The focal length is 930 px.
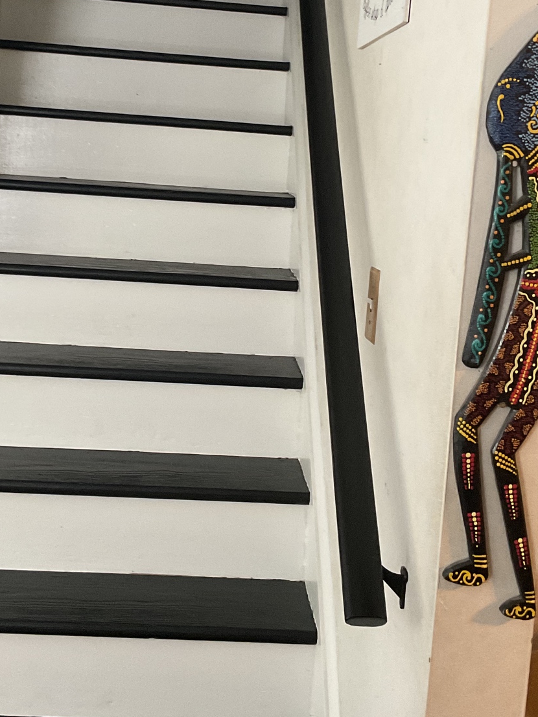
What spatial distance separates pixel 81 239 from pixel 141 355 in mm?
411

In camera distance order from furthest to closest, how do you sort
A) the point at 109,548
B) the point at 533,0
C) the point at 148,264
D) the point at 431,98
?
the point at 148,264 > the point at 109,548 > the point at 431,98 > the point at 533,0

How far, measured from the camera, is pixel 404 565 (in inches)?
56.6

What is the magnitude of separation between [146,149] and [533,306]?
1.62 m

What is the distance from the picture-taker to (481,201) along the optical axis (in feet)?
3.86

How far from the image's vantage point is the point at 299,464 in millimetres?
2136

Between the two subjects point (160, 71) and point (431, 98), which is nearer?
point (431, 98)

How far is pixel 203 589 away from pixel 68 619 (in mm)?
296

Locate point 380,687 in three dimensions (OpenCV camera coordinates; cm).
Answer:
(17, 50, 151)

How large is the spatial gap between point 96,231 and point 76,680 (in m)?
1.09

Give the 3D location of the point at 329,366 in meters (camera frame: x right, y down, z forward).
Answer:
(0.09, 0.01, 1.43)

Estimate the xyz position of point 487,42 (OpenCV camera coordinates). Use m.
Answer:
(0.27, -0.40, 1.13)

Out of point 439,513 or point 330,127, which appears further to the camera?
point 330,127

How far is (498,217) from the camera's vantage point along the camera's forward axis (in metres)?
1.15

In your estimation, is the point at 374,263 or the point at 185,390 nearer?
the point at 374,263

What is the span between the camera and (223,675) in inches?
74.0

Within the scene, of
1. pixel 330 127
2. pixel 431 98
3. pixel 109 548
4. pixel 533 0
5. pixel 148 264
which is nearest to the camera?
pixel 533 0

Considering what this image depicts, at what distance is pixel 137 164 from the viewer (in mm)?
2542

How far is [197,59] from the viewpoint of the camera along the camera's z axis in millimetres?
2656

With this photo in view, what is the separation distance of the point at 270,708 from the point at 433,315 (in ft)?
3.21

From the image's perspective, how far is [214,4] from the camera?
9.16ft

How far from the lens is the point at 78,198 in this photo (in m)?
2.38

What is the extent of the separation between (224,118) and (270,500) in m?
1.27
